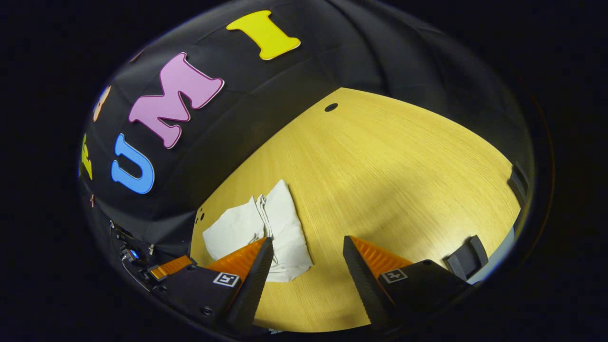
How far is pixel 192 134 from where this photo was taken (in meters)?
0.468

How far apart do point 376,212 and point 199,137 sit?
2.138 ft

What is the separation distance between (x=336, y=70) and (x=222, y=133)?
54.3cm

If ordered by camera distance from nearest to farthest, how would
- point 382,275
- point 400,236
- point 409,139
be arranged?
point 382,275 → point 400,236 → point 409,139

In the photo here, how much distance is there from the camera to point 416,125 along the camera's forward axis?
0.239m

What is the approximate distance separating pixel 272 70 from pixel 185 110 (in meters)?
0.356

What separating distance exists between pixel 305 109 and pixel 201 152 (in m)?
0.487

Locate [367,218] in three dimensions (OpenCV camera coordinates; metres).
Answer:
(0.095, 0.075, 0.208)

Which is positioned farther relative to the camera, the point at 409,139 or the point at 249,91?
the point at 249,91

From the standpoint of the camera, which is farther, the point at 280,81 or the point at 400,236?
the point at 280,81

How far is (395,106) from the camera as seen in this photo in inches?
12.05

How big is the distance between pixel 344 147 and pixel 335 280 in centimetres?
29.5

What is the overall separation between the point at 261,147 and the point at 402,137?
0.530 m

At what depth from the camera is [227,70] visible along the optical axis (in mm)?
345

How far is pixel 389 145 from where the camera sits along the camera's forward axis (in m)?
0.257

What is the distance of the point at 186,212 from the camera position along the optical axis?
65.3 centimetres

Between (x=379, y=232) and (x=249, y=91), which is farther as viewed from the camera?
(x=249, y=91)

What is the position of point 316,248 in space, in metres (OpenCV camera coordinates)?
(0.018, 0.136, 0.222)

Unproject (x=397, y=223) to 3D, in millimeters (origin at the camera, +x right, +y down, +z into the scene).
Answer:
(130, 77, 175)

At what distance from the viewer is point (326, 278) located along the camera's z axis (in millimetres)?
180

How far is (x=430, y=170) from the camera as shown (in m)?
0.181

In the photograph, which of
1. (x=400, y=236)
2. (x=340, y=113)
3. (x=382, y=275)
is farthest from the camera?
(x=340, y=113)

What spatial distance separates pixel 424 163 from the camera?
0.634 feet
